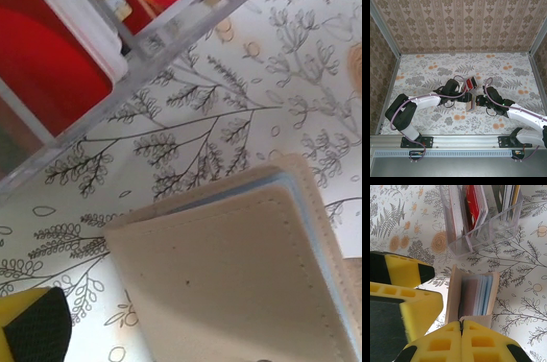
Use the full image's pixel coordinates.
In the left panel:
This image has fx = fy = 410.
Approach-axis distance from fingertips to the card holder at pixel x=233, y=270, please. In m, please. Still 0.012 m.
